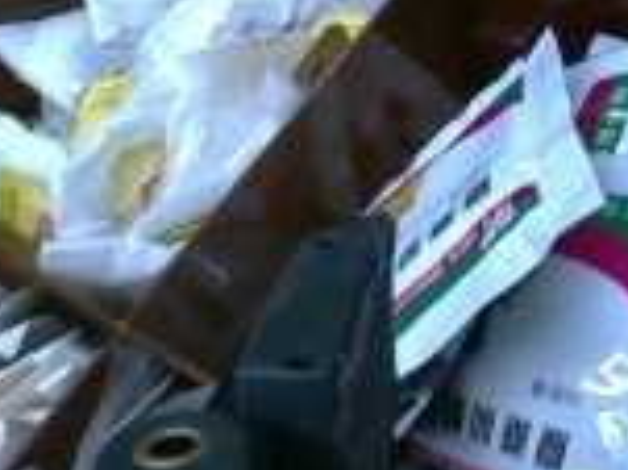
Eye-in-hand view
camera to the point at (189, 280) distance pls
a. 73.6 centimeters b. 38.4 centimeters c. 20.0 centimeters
c.
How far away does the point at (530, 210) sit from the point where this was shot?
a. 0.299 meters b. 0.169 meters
b.
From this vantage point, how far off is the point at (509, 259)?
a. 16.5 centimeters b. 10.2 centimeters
a.
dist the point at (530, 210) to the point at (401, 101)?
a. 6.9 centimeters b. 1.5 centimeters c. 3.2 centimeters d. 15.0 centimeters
a.
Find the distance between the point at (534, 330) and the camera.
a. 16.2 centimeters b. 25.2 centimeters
a.
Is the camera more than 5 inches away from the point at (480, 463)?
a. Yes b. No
a.
